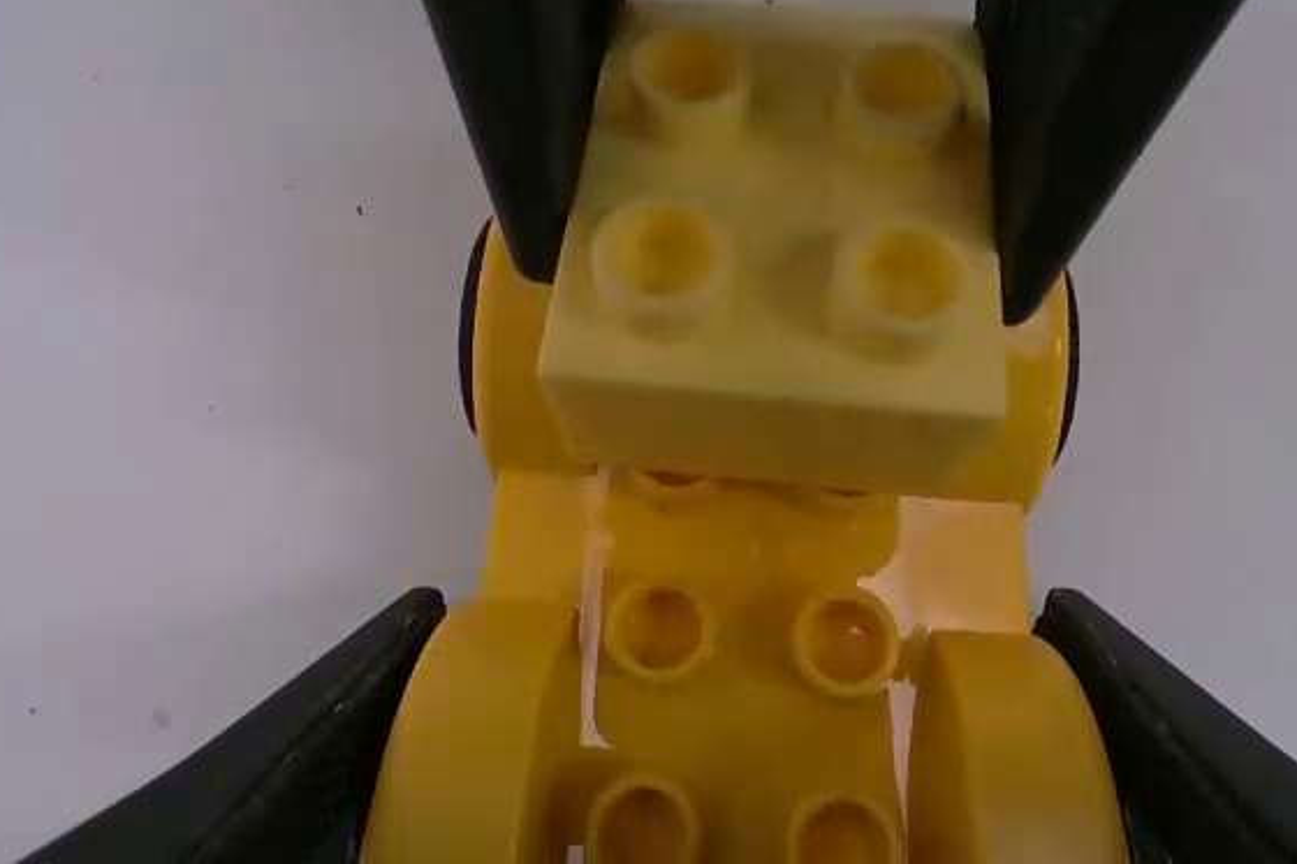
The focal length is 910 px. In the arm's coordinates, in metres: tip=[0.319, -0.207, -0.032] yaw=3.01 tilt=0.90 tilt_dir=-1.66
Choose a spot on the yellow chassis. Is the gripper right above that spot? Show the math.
Yellow chassis: at (749, 714)
Spot straight below the gripper: (733, 645)
Gap right in the picture ≈ 0.002 m
Gap up in the picture ≈ -0.008 m
Picture right, in the arm's axes = (cos(yaw), sin(yaw)) = (cos(3.01), sin(3.01)) = (-0.991, 0.131)
Picture up, in the arm's axes = (-sin(yaw), cos(yaw)) = (-0.131, -0.991)
Move = gap right × picture right + gap up × picture up = 0.002 × (-0.991, 0.131) + (-0.008) × (-0.131, -0.991) = (-0.001, 0.008) m
Target = tip + move = (0.319, -0.207) + (-0.001, 0.008) = (0.318, -0.199) m
Distance to move = √((-0.001)² + 0.008²) = 0.008 m
Lined up (within 0.02 m)? 0.008 < 0.02, so yes
